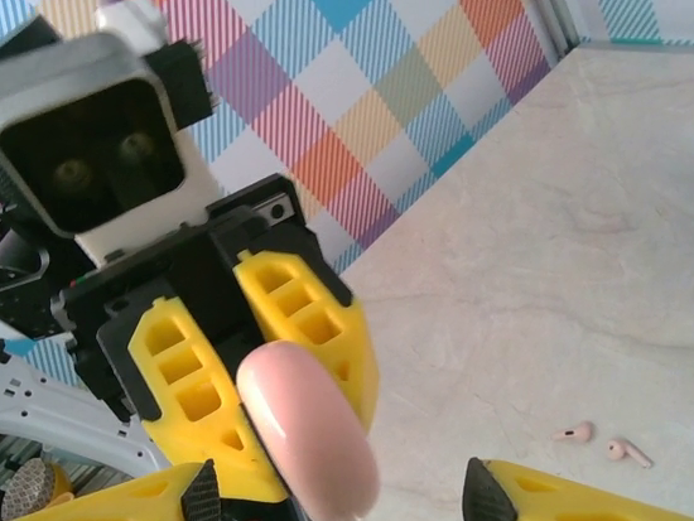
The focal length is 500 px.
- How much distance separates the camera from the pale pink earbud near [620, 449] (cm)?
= 38.9
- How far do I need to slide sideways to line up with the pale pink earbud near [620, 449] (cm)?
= 22.5 right
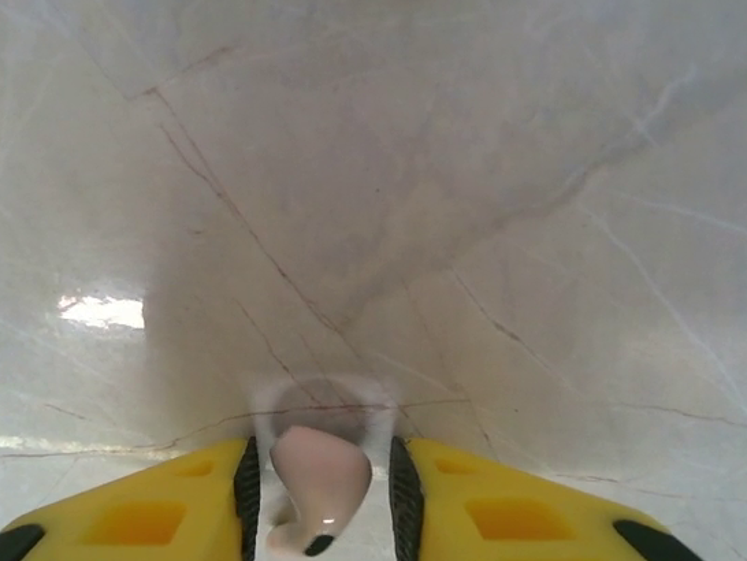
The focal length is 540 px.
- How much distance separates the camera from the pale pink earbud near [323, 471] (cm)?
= 8.6
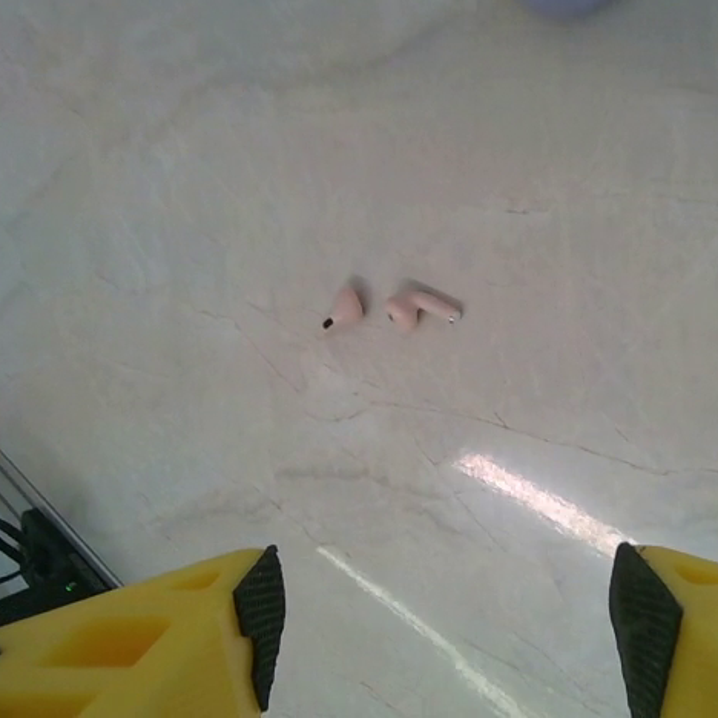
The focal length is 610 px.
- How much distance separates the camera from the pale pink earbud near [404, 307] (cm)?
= 23.9
